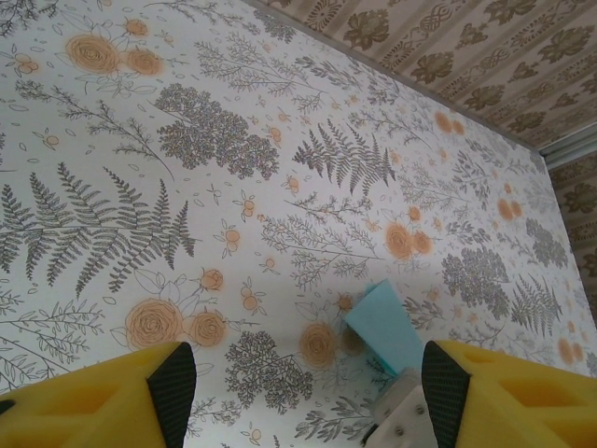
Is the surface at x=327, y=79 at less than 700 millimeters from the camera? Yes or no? Yes.
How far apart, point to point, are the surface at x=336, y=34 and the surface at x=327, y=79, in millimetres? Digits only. 106
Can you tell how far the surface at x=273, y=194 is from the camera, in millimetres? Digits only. 367
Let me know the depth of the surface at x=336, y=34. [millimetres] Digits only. 528
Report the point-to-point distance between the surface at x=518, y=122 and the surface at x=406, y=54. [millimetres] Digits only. 328
